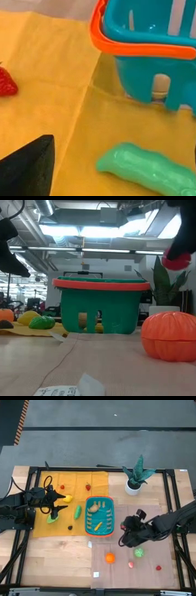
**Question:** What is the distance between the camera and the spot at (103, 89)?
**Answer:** Approximately 0.29 meters.

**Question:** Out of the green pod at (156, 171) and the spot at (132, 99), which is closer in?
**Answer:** The green pod at (156, 171).

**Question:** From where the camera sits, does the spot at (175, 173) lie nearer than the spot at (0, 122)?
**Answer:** Yep.

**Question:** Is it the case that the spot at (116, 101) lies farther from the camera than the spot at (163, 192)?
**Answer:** Yep.

